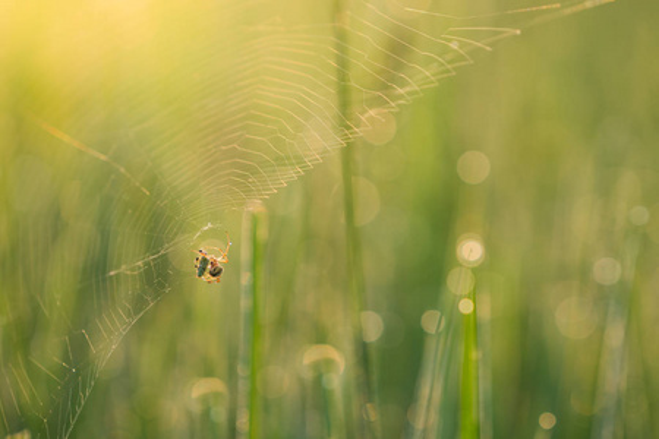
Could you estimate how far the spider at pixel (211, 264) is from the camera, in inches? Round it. 11 in
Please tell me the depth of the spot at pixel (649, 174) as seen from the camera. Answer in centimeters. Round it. 36 cm
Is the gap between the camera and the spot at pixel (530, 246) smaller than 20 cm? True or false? False
